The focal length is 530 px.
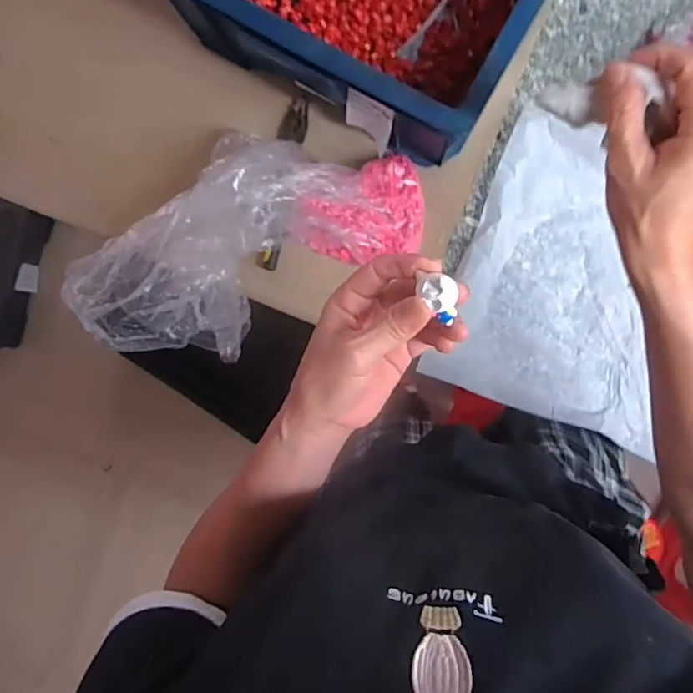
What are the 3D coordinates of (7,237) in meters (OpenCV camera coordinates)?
(-0.930, -0.299, 1.458)

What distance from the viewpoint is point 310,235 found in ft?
1.982

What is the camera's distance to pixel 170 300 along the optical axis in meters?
0.535

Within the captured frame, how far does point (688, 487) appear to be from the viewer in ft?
1.170

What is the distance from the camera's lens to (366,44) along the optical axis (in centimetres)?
58.6

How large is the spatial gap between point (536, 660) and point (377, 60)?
1.893 ft

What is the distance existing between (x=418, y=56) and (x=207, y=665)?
0.596m

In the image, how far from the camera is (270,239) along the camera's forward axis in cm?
61.5

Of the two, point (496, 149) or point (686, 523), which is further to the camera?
point (496, 149)

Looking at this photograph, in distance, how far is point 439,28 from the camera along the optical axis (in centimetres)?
58.1

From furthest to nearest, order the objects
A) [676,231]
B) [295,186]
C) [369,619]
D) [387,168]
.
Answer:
[387,168] → [295,186] → [676,231] → [369,619]

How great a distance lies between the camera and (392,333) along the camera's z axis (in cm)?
31.2

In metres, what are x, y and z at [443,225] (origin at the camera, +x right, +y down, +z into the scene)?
(0.114, -0.142, 0.623)

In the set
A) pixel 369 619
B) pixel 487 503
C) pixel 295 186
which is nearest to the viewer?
pixel 369 619

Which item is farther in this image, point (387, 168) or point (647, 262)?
point (387, 168)

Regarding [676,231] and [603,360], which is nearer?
[676,231]

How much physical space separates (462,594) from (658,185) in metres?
0.248

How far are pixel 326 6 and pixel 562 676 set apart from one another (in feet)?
2.093

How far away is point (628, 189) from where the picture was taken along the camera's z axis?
12.29 inches

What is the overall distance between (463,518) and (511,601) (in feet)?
0.253

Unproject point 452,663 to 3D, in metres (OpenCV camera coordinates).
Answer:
(0.046, 0.138, 0.231)

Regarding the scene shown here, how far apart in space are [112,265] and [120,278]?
0.91 inches

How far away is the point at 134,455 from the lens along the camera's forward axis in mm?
1448
